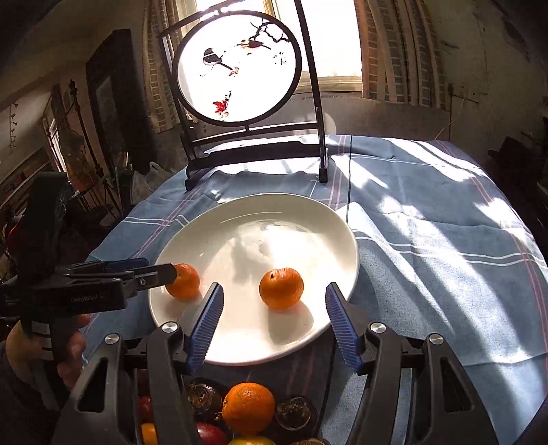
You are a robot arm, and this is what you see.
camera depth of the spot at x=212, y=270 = 0.267 meters
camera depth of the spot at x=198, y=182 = 0.537 meters
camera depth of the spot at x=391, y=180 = 0.372 meters
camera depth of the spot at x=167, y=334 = 0.070 meters
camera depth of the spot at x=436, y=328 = 0.150 meters
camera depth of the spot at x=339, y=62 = 0.787 meters
